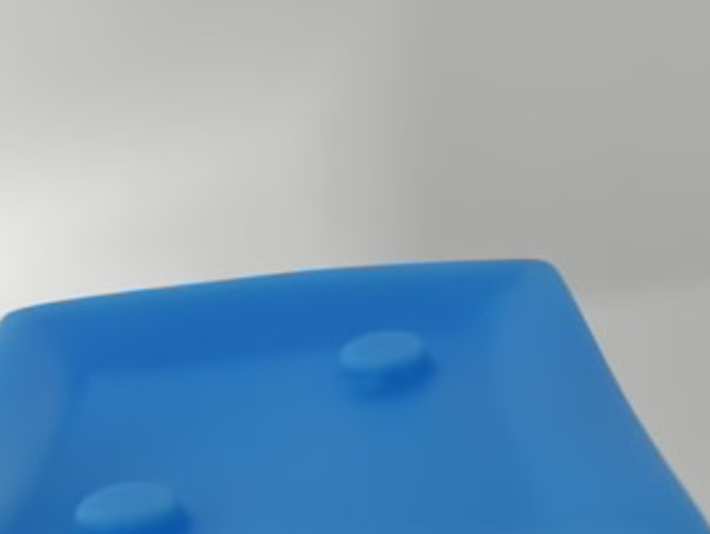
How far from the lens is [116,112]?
0.556 feet

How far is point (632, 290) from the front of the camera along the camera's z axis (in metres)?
0.181

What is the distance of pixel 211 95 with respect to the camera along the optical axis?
169mm

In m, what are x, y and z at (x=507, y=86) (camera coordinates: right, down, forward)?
(0.022, -0.026, 0.170)

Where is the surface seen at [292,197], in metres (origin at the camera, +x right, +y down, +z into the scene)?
(-0.009, -0.010, 0.174)

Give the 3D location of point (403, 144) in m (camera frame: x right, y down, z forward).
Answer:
(0.007, -0.018, 0.172)

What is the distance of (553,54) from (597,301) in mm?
39

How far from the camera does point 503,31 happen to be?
6.60 inches

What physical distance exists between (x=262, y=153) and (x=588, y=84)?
0.159ft

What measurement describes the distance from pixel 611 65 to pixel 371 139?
0.036 m

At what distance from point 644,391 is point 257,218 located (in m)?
0.067

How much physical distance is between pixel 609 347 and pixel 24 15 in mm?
101

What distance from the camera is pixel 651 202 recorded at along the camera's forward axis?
17.7 cm

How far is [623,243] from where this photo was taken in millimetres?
178

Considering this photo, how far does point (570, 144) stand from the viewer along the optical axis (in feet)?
0.569

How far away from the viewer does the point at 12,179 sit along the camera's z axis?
17.2 cm

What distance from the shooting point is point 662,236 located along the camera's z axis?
0.178 metres
